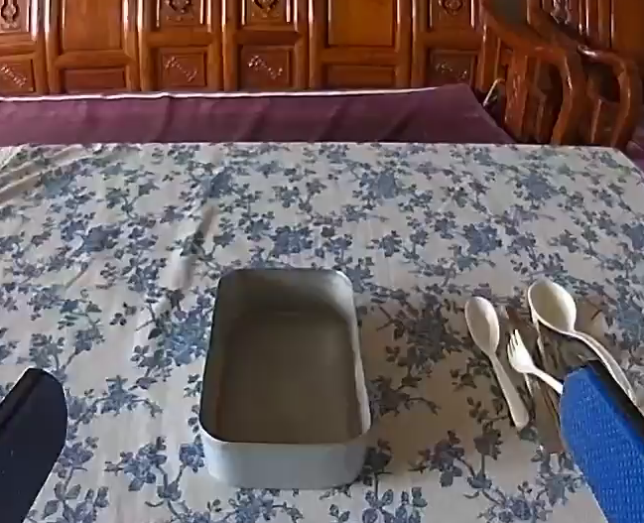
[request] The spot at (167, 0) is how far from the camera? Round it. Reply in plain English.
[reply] The spot at (167, 0) sits about 1.43 metres away.
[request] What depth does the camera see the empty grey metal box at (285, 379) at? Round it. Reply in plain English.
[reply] Around 0.52 metres.
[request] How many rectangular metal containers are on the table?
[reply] There is one rectangular metal container on the table.
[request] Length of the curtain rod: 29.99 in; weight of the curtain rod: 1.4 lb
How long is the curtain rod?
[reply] 29.99 in
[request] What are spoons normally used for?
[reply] Eating or serving food
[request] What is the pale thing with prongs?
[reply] It is a fork.
